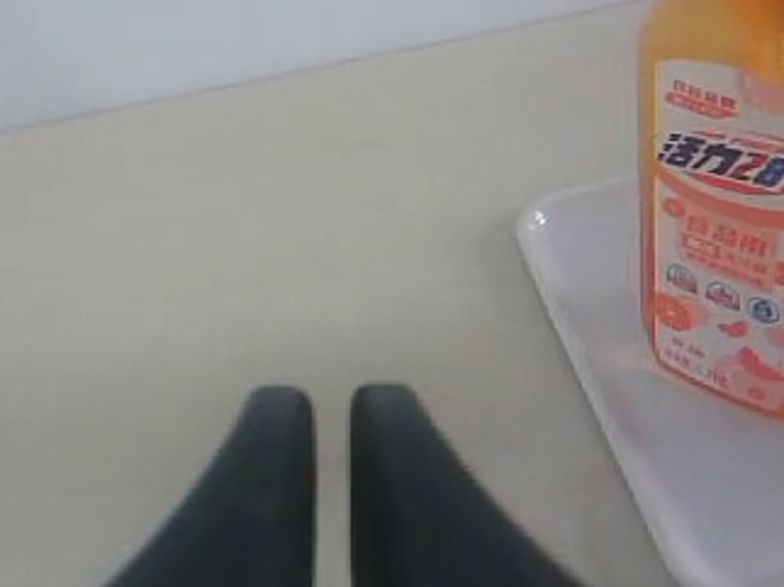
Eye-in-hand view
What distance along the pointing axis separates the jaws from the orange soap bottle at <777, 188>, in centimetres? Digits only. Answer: 32.1
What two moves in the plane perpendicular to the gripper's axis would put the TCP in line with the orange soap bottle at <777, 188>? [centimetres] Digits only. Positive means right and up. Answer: (16.4, -8.3)
